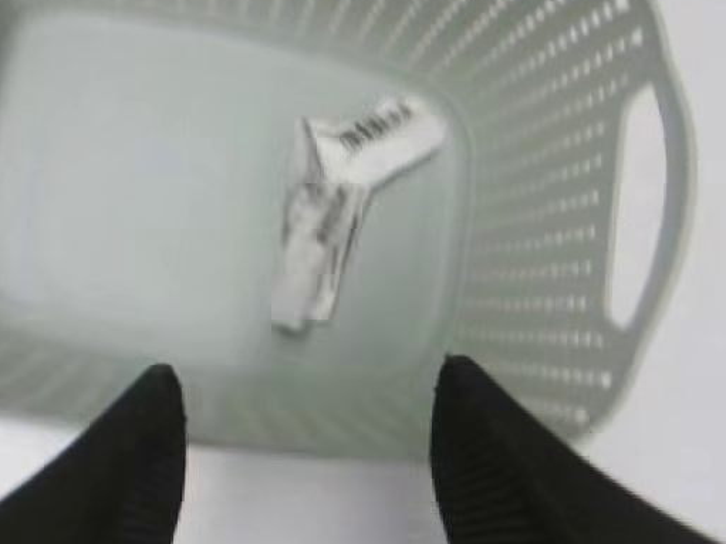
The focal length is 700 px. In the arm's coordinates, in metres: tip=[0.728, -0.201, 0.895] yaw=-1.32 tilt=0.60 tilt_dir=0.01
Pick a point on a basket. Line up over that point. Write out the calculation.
Basket: pixel (546, 169)
Going straight down, the gripper lands at: (253, 398)
Offset right in the image ≈ 0.086 m
Offset up in the image ≈ 0.069 m
Image right, in the arm's axes = (cos(yaw), sin(yaw)) = (cos(-1.32), sin(-1.32)) = (0.248, -0.969)
Image up, in the arm's axes = (-sin(yaw), cos(yaw)) = (0.969, 0.248)
Move = offset right × image right + offset up × image up = 0.086 × (0.248, -0.969) + 0.069 × (0.969, 0.248) = (0.088, -0.066) m
Target = tip + move = (0.728, -0.201) + (0.088, -0.066) = (0.816, -0.267) m
Length of the move = √(0.088² + (-0.066)²) = 0.110 m
Lined up already (within 0.02 m)? 0.110 ≥ 0.02, so no
